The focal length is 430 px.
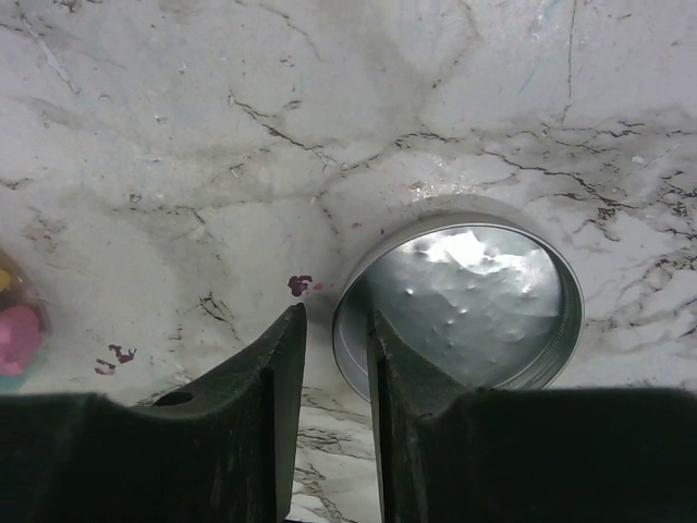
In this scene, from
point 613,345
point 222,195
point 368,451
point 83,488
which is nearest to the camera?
point 83,488

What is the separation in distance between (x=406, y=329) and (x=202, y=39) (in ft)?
0.37

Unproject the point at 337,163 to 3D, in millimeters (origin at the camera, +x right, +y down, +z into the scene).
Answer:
(-5, -31, 131)

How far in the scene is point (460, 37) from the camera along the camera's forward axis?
11.4 cm

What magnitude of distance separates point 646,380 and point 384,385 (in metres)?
0.14

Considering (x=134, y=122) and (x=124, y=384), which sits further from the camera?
(x=124, y=384)

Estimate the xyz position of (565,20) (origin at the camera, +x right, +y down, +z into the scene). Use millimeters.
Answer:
(57, -65, 112)

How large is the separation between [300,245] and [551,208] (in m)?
0.08

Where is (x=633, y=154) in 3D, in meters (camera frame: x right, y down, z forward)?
(0.086, -0.034, 0.128)

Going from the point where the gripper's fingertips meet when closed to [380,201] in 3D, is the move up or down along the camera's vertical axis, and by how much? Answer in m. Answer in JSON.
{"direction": "up", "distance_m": 0.040}

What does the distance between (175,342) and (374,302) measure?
7.8 cm

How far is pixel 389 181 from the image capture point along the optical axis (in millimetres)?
133

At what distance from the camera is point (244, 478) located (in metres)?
0.07

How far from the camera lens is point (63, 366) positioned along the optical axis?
17.1cm

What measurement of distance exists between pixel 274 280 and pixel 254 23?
0.261 feet

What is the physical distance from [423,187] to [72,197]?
0.11 m

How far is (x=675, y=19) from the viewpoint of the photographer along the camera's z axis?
11.2 centimetres

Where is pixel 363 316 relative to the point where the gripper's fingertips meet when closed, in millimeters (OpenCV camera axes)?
(10, -1, 7)

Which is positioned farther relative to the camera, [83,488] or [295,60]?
[295,60]

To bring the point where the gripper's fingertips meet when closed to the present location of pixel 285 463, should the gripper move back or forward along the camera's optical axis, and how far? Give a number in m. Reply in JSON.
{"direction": "back", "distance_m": 0.034}

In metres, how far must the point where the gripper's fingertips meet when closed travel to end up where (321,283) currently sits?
0.01

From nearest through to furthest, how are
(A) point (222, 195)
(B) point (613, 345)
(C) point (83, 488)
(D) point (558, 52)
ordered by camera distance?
(C) point (83, 488), (D) point (558, 52), (A) point (222, 195), (B) point (613, 345)

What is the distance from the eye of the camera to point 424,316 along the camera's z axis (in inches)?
6.15

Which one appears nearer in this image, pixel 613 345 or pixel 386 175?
pixel 386 175

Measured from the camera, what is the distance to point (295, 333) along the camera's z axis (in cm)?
13.6

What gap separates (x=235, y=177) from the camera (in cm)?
13.3

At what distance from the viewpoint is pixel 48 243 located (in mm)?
145
